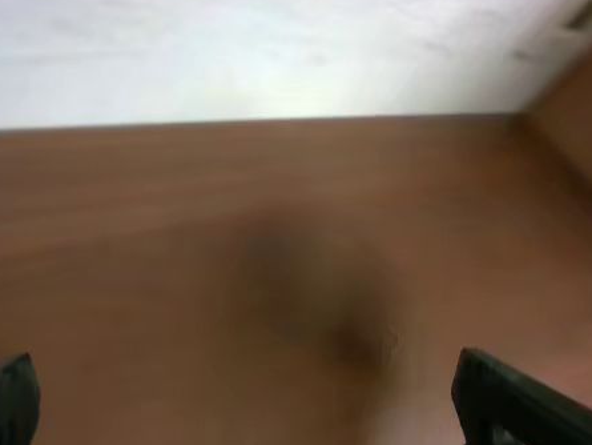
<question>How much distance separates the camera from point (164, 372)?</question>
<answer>0.342 m</answer>
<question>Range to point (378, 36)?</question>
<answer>0.571 m</answer>
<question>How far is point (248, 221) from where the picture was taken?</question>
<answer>0.474 m</answer>
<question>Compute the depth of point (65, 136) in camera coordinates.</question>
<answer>0.437 m</answer>
